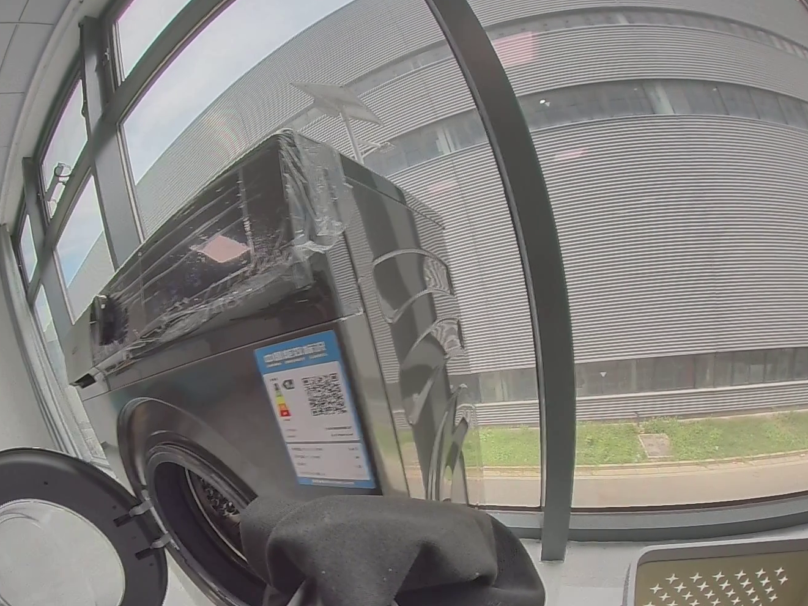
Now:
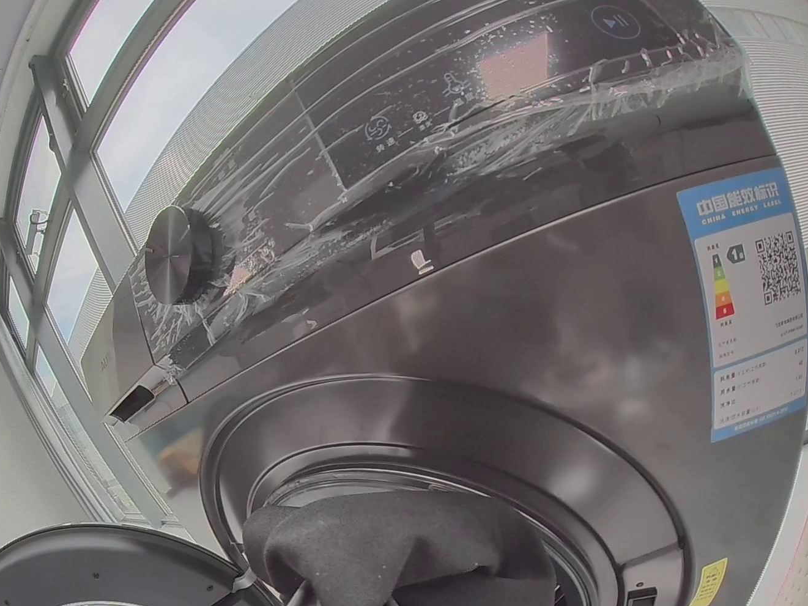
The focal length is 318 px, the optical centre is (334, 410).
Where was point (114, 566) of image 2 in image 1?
[58, 480]
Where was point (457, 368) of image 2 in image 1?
[192, 410]
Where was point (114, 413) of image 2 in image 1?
[76, 382]
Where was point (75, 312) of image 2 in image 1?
[78, 263]
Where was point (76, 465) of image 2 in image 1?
[55, 401]
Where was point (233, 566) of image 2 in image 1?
[134, 498]
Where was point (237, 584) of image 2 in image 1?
[134, 510]
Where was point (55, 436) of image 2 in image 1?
[41, 371]
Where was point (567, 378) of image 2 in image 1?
[227, 427]
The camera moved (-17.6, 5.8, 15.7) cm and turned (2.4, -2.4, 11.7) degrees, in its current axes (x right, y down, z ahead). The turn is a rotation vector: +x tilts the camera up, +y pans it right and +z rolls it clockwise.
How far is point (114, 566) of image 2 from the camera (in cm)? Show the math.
Match in image 1: (58, 480)
Lens distortion: too large to triangulate
Depth by eye: about 27.8 cm
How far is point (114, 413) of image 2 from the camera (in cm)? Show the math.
Match in image 1: (76, 382)
Lens distortion: too large to triangulate
Depth by eye: about 32.3 cm
